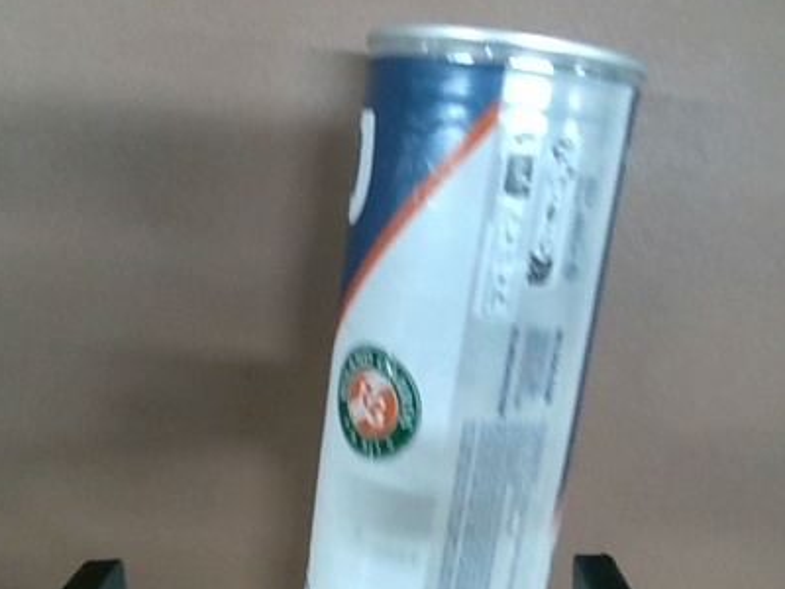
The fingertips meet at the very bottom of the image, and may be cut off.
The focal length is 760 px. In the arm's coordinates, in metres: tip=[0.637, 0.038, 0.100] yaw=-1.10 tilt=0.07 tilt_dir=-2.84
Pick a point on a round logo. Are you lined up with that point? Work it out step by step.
Round logo: at (379, 403)
Where the gripper would land: (360, 494)
Error right in the image ≈ 0.005 m
Error up in the image ≈ 0.025 m
Image right, in the arm's axes = (cos(yaw), sin(yaw)) = (cos(-1.10), sin(-1.10)) = (0.454, -0.891)
Image up, in the arm's axes = (-sin(yaw), cos(yaw)) = (0.891, 0.454)
Move = error right · image right + error up · image up = 0.005 · (0.454, -0.891) + 0.025 · (0.891, 0.454) = (0.025, 0.007) m
Goal = tip + move = (0.637, 0.038) + (0.025, 0.007) = (0.662, 0.045) m
Distance to move = √(0.025² + 0.007²) = 0.026 m
Lined up (within 0.02 m)? 0.026 ≥ 0.02, so no
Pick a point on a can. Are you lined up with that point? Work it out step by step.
Can: at (454, 409)
Where the gripper would land: (360, 494)
Error right in the image ≈ 0.024 m
Error up in the image ≈ 0.025 m
Image right, in the arm's axes = (cos(yaw), sin(yaw)) = (cos(-1.10), sin(-1.10)) = (0.454, -0.891)
Image up, in the arm's axes = (-sin(yaw), cos(yaw)) = (0.891, 0.454)
Move = error right · image right + error up · image up = 0.024 · (0.454, -0.891) + 0.025 · (0.891, 0.454) = (0.033, -0.010) m
Goal = tip + move = (0.637, 0.038) + (0.033, -0.010) = (0.670, 0.028) m
Distance to move = √(0.033² + (-0.010)²) = 0.034 m
Lined up (within 0.02 m)? 0.034 ≥ 0.02, so no
